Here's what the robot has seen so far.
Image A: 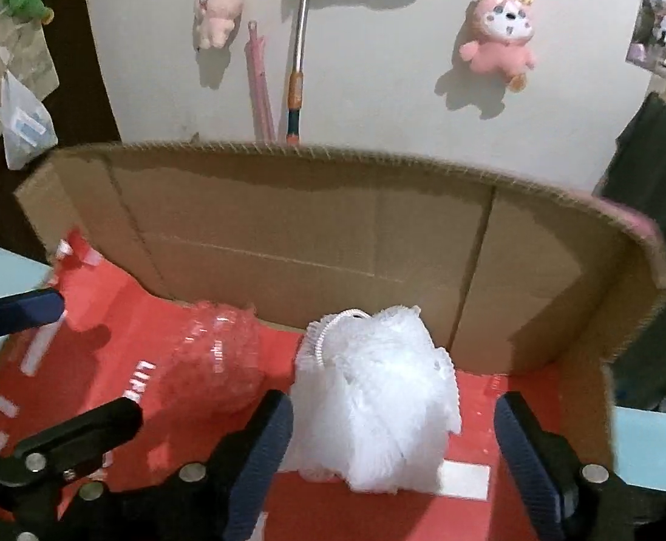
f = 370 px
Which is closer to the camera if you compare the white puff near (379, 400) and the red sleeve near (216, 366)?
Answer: The white puff.
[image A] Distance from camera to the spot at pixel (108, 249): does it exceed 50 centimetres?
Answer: No.
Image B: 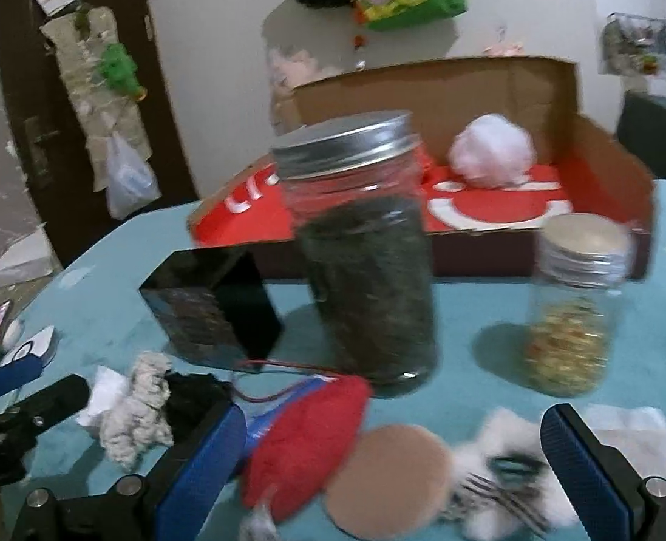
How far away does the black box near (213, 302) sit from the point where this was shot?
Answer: 19.1 centimetres.
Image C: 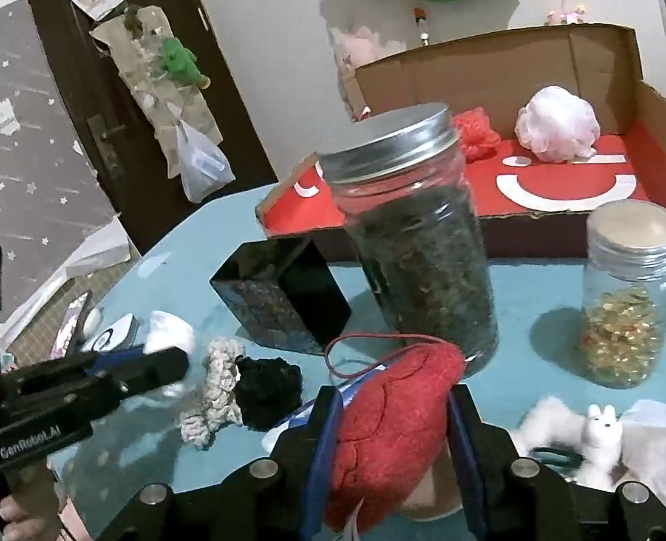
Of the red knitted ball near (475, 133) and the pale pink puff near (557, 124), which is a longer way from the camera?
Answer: The red knitted ball.
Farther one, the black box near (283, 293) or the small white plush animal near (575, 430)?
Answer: The black box.
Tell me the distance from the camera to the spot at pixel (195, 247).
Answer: 54.0 centimetres.
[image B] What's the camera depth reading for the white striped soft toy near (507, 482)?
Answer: 11.1 centimetres.
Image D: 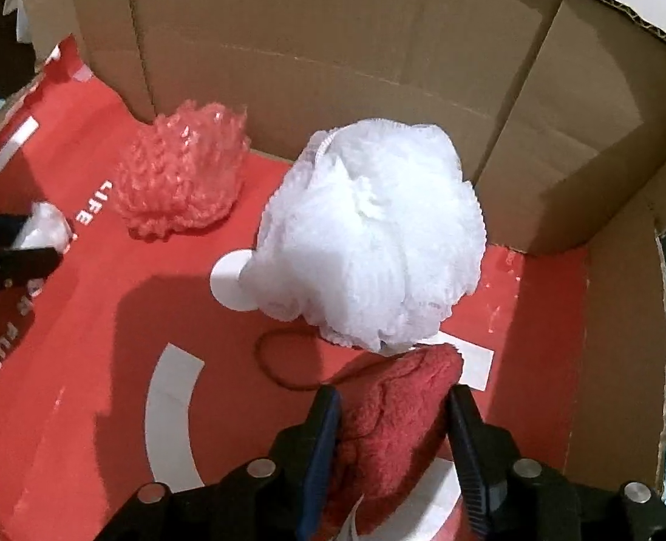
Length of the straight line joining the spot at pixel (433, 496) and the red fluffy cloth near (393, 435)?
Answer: 5.8 centimetres.
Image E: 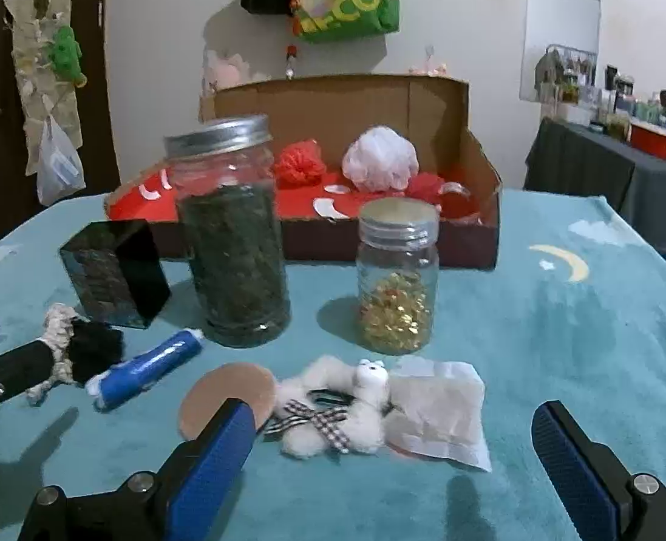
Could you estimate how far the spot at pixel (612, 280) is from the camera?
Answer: 25.2 centimetres.
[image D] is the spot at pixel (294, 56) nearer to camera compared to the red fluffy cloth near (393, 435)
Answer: No.
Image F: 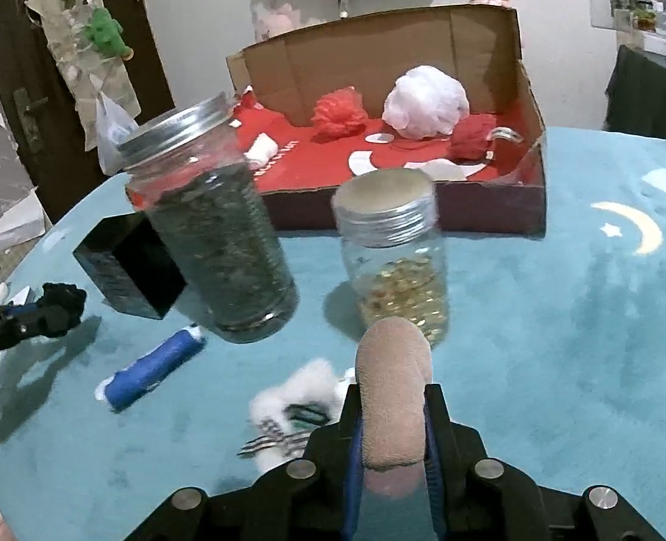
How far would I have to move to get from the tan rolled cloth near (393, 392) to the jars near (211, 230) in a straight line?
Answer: 11.4 centimetres.
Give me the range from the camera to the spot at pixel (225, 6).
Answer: 119.5 centimetres.
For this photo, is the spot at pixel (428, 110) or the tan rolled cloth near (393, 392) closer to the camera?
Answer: The tan rolled cloth near (393, 392).
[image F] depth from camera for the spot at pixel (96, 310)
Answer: 28.6 centimetres.
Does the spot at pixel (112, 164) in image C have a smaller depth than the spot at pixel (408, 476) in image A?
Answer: No.
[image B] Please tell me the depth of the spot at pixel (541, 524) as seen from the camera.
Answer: 9.4 centimetres.
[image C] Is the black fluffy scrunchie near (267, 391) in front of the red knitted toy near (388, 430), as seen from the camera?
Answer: No.
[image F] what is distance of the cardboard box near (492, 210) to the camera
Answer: 20.8 centimetres.
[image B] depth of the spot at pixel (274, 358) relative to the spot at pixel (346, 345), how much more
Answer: 5.6 centimetres.
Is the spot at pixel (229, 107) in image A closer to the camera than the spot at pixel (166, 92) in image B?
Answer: Yes.
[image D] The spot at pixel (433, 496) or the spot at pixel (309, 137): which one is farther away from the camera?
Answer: The spot at pixel (309, 137).
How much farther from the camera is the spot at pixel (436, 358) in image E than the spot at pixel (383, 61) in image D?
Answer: 6.1 centimetres.
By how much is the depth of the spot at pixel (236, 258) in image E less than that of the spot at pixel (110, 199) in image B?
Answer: 103.6 centimetres.
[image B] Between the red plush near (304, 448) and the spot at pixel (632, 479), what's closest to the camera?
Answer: The spot at pixel (632, 479).
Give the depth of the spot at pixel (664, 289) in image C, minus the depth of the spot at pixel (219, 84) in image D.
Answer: -7.9 centimetres.
